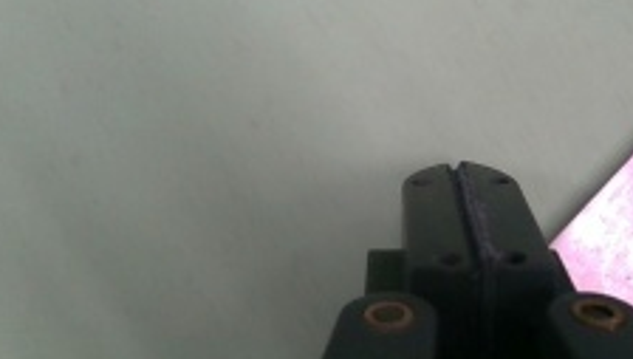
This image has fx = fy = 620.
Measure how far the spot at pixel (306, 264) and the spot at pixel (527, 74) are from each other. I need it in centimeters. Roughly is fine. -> ~5 centimetres.
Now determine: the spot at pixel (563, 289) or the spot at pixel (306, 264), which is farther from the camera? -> The spot at pixel (306, 264).
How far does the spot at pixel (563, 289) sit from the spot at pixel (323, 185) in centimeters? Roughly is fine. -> ~5 centimetres.
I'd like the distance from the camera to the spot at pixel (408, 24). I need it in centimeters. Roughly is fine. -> ~11 centimetres.
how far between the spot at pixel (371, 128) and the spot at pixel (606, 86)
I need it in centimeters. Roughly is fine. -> ~4 centimetres.
